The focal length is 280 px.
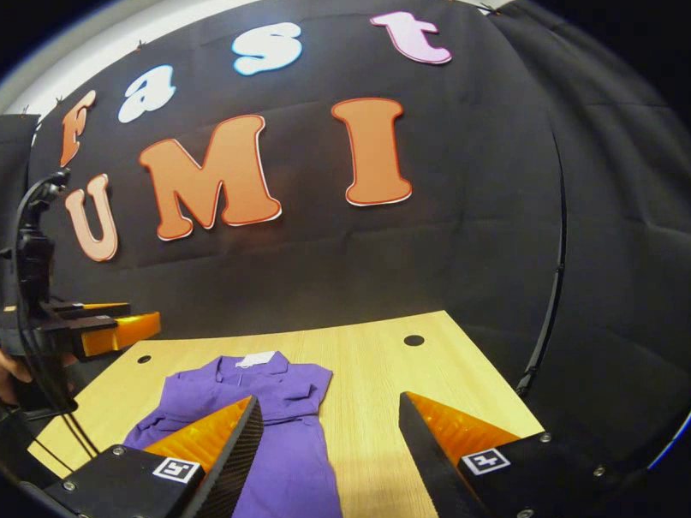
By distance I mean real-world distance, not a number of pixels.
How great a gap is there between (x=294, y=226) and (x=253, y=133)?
10.76 inches

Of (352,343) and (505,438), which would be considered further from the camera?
(352,343)

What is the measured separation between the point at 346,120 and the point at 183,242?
531 millimetres

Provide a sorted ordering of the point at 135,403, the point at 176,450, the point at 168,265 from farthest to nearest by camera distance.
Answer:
the point at 168,265
the point at 135,403
the point at 176,450

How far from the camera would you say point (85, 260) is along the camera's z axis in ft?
2.019

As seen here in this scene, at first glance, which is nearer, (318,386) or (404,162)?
(318,386)

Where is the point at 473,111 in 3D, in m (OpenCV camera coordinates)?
(0.324, -0.422, 0.540)

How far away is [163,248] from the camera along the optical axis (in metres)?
0.636

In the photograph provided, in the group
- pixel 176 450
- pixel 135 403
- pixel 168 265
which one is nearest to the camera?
pixel 176 450

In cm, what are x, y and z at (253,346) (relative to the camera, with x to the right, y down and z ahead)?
(-26.0, 28.1, 71.8)

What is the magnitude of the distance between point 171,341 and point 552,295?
126.4cm

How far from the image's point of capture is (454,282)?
0.733m

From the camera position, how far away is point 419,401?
126 millimetres

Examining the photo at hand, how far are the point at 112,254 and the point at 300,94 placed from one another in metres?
0.746

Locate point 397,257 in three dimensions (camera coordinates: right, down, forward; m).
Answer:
(0.134, -0.006, 0.699)

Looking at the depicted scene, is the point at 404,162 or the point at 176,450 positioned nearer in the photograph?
the point at 176,450

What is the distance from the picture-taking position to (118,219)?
0.588 m

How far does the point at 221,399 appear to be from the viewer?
43.6cm

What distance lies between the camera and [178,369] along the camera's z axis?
0.592 metres

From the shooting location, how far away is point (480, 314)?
2.481ft

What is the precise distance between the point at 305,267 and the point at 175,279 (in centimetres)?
38.6

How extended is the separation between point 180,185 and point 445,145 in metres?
0.651

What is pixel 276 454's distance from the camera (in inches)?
12.12
